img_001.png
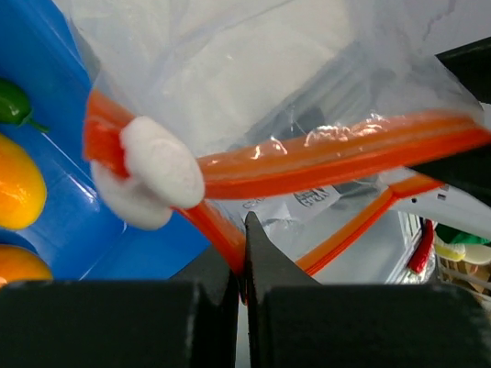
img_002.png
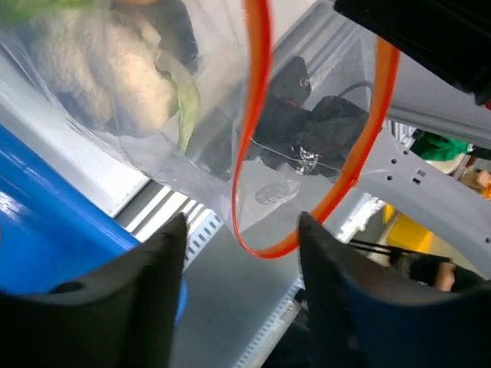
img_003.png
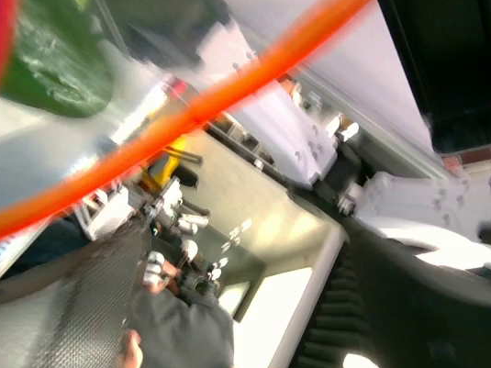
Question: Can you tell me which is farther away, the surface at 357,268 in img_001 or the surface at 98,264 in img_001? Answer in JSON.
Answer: {"estimate": "surface at 357,268 in img_001"}

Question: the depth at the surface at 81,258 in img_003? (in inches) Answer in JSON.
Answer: {"estimate_in": 3.8}

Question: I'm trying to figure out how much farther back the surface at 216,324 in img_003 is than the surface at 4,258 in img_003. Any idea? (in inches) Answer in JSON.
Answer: {"estimate_in": 17.2}

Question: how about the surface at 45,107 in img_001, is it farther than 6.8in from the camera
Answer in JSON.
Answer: {"estimate": true}

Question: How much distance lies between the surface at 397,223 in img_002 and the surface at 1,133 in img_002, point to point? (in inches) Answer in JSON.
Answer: {"estimate_in": 155.8}

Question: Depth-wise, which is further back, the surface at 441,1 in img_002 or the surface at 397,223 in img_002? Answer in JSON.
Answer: {"estimate": "surface at 397,223 in img_002"}

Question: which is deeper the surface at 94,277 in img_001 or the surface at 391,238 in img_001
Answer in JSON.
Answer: {"estimate": "surface at 391,238 in img_001"}

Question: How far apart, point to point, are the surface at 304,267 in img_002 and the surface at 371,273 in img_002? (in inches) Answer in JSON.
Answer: {"estimate_in": 1.6}

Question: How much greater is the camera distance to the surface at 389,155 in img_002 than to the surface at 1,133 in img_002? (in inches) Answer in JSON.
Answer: {"estimate_in": 8.3}

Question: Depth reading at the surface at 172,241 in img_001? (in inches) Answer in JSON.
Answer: {"estimate_in": 13.2}

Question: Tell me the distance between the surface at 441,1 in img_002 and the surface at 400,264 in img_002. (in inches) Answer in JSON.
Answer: {"estimate_in": 105.8}

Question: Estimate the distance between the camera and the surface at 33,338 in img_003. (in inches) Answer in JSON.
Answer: {"estimate_in": 2.9}

